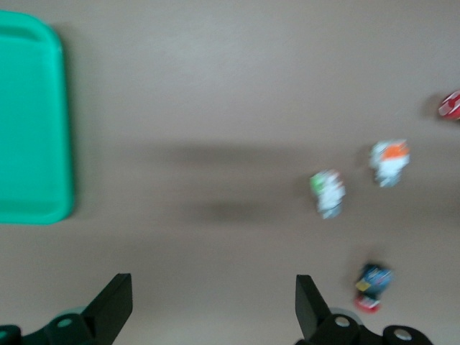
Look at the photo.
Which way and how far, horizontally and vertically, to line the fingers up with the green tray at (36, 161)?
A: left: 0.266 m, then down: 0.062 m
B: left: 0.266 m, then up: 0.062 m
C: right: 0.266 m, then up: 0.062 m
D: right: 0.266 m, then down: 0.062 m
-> B
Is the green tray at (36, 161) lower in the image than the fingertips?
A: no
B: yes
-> A
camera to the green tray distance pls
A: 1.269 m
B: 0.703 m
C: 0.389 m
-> C
